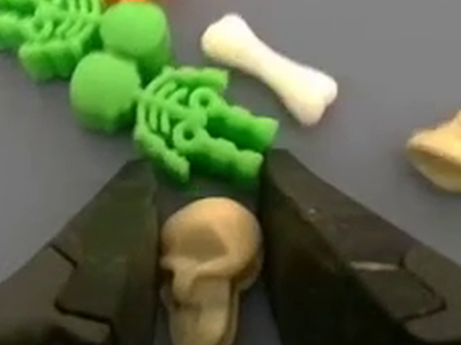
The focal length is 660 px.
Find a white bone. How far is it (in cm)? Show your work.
Location: (234, 47)
Endpoints: (211, 26), (326, 106)
Size in pixels = sqrt((326 - 211)^2 + (106 - 26)^2) = 140 px
Physical size ≈ 2.3 cm
Distance = focal length * physical size / size in pixels = 660 * 2.3 / 140 = 10.8 cm
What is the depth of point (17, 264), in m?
0.11
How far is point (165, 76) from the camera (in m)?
0.11
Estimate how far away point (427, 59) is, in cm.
11.3
